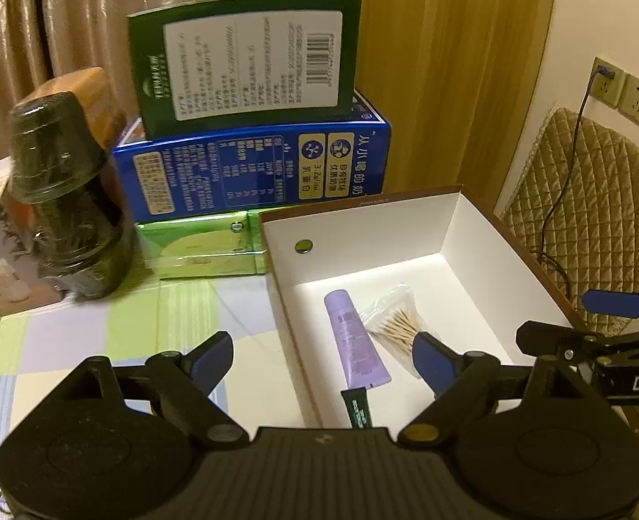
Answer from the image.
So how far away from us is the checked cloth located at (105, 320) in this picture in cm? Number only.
35.7
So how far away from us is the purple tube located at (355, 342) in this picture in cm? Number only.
33.5
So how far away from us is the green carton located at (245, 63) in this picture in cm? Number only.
24.9
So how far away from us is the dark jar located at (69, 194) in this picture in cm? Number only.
28.0
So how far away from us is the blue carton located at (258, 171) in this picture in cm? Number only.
32.4
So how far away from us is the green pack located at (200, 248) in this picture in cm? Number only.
37.0
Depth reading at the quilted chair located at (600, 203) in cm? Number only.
49.1
